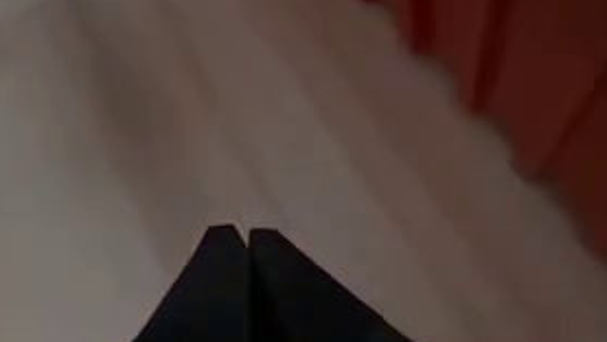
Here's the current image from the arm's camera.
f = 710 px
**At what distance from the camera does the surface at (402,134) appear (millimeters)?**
294

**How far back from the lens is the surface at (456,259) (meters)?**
0.280

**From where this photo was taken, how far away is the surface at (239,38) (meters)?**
0.306

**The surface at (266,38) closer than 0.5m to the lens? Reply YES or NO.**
YES

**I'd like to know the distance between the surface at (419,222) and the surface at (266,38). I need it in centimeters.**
9.9

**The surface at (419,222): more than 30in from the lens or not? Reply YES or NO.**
NO

